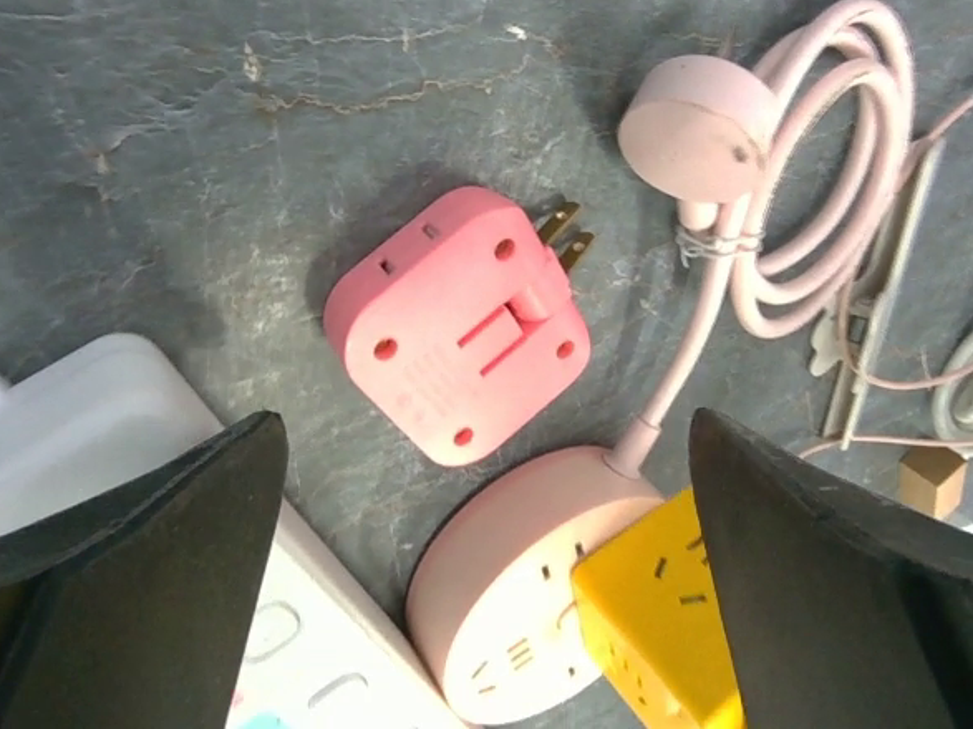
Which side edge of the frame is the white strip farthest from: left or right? right
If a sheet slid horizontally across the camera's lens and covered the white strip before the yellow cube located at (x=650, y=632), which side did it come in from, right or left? left
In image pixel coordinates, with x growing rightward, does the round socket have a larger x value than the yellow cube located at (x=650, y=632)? no
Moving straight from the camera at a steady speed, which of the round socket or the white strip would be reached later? the round socket
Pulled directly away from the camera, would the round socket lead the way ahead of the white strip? yes
